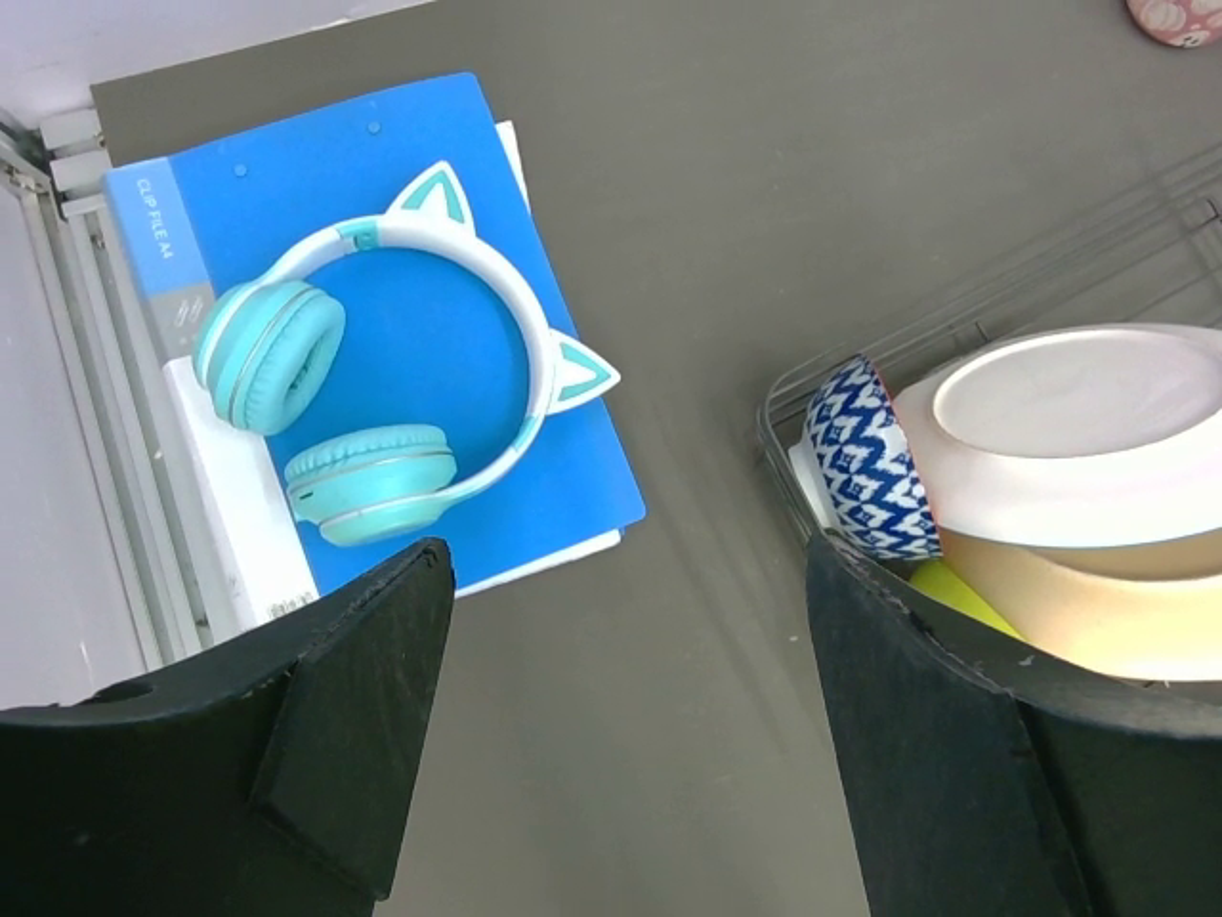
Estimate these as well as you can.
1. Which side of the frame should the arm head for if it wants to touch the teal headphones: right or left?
Left.
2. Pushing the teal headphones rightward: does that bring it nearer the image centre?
Yes.
